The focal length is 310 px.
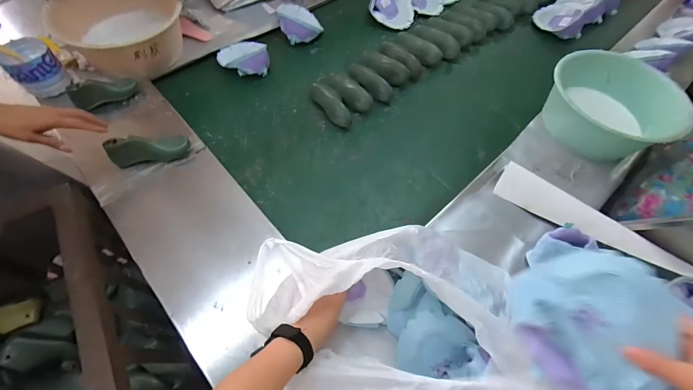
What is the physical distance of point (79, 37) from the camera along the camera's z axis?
2.634ft

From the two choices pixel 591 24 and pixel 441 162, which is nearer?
pixel 441 162

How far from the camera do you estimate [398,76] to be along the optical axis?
2.876 ft

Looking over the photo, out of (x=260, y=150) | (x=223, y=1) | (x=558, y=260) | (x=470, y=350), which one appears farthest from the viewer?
(x=223, y=1)

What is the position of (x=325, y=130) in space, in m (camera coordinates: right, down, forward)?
(-0.057, -0.170, 0.827)

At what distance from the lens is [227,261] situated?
61.1cm

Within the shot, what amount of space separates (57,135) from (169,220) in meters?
0.369

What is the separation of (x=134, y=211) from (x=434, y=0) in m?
1.146

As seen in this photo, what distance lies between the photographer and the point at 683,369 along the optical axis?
0.970ft

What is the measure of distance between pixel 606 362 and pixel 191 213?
677 millimetres

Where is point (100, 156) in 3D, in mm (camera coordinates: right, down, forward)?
(-622, -98, 789)

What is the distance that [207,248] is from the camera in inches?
24.07

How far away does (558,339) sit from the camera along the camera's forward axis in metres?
0.338

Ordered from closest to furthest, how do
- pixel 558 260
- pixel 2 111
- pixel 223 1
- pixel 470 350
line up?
pixel 558 260 < pixel 470 350 < pixel 2 111 < pixel 223 1

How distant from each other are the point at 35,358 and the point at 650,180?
157.5 cm

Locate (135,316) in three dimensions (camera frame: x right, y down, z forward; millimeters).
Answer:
(-523, 303, 773)

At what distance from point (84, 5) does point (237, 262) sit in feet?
2.535

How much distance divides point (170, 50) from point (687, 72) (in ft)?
5.387

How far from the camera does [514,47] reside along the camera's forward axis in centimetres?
106.7

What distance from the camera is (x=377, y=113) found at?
858 mm

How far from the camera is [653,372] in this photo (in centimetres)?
30.8

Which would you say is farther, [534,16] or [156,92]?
[534,16]

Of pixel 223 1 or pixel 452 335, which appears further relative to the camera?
pixel 223 1
